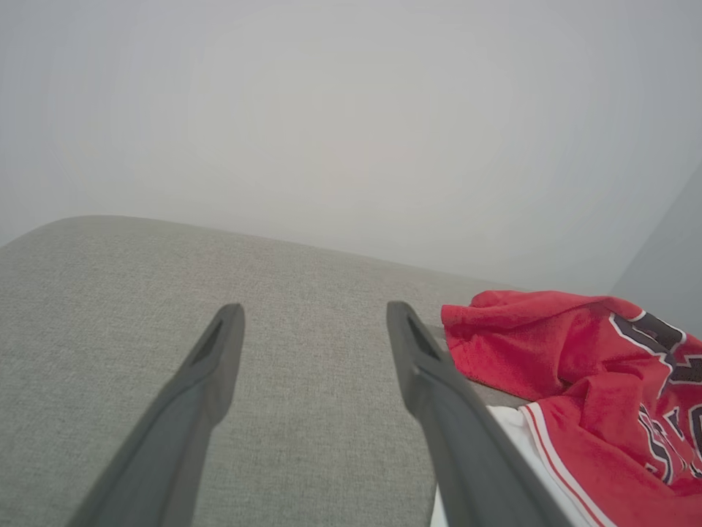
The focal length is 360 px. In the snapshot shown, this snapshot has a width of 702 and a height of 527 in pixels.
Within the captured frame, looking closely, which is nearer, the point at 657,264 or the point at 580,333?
the point at 580,333

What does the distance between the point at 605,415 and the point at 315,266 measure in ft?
0.876

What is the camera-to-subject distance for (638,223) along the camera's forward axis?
2.326 ft

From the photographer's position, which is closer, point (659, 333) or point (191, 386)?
point (191, 386)

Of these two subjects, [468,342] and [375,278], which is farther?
[375,278]

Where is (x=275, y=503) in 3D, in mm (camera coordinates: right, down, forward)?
(-40, 126, 187)

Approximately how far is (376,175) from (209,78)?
0.289m

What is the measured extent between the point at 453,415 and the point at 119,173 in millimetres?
634

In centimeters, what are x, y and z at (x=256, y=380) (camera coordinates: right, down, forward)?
(-6.5, 8.0, 24.5)

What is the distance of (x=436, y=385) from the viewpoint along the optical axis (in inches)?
3.00

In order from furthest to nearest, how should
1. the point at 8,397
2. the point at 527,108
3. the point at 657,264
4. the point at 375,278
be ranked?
the point at 657,264 > the point at 527,108 > the point at 375,278 > the point at 8,397

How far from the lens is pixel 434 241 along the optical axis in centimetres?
67.6

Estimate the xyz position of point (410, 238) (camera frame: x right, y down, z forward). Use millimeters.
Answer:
(106, -45, 666)

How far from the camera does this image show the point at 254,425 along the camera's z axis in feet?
0.716

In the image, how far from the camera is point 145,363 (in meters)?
0.236

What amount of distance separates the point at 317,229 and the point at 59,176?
430 mm

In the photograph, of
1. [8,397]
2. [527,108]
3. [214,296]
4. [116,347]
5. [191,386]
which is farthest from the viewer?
[527,108]

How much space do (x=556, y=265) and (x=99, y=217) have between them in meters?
0.781

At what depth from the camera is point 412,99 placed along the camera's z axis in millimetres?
537

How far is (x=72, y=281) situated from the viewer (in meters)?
0.292

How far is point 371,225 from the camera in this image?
641 millimetres

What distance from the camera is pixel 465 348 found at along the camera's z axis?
309 millimetres

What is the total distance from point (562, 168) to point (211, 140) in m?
0.580
